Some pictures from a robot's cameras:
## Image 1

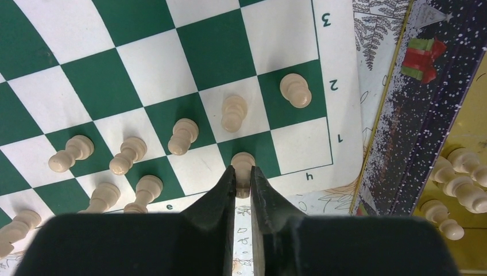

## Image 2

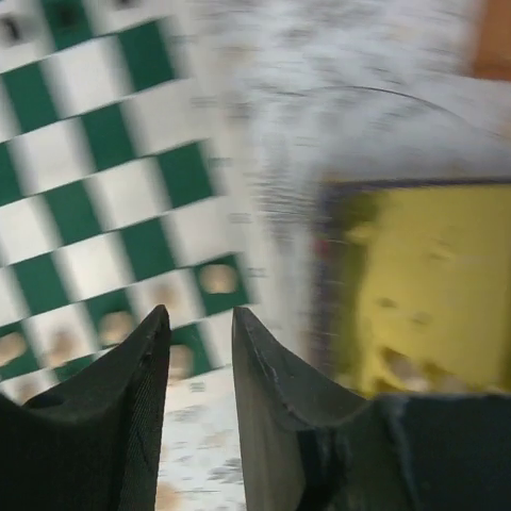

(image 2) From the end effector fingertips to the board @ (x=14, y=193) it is 0.19 m.
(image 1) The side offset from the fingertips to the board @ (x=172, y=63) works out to 0.04 m left.
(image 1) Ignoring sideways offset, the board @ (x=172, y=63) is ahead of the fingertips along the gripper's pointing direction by 0.05 m.
